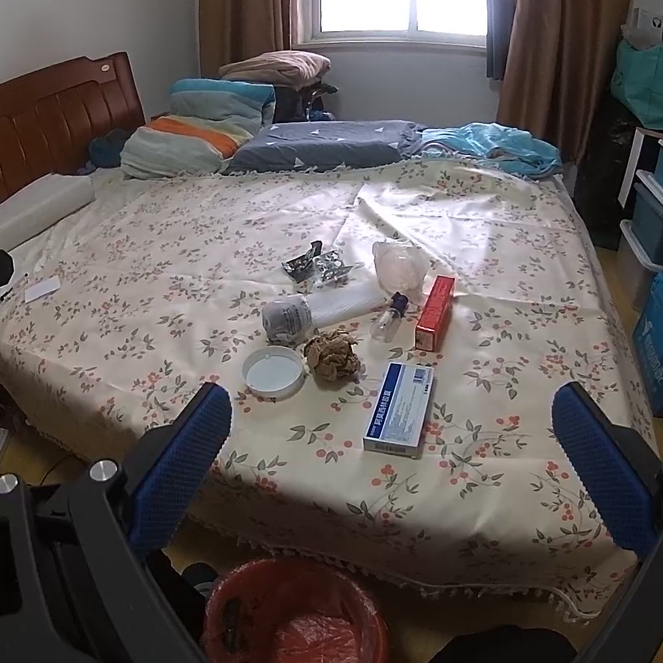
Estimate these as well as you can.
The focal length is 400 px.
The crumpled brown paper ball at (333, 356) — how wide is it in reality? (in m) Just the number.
0.066
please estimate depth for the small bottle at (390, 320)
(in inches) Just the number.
25.4
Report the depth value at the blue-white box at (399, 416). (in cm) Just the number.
46.7
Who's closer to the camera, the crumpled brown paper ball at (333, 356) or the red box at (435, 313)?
crumpled brown paper ball
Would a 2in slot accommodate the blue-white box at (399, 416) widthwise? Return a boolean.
False
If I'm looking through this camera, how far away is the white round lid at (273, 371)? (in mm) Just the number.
556
